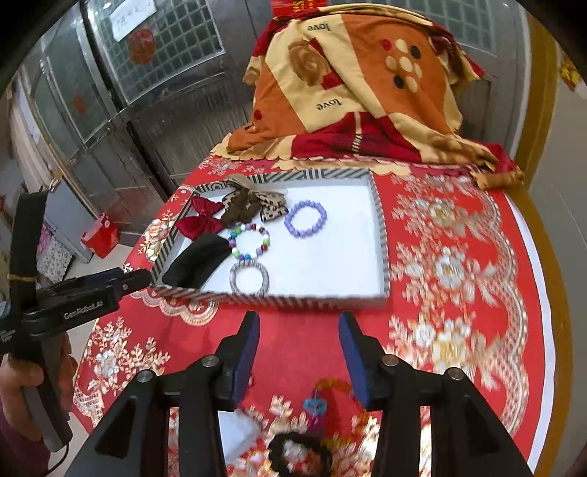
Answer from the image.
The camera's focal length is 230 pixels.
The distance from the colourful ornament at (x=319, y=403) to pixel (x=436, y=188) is 38.7cm.
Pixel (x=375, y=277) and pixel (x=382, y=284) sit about 2.0cm from each other.
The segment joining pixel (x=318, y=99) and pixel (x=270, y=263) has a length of 41.6cm.
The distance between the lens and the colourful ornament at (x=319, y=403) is 19.3cm.
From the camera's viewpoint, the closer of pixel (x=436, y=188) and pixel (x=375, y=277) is pixel (x=375, y=277).
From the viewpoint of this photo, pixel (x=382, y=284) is 24.6cm away.
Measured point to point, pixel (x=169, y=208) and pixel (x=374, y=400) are 51.1cm apart.
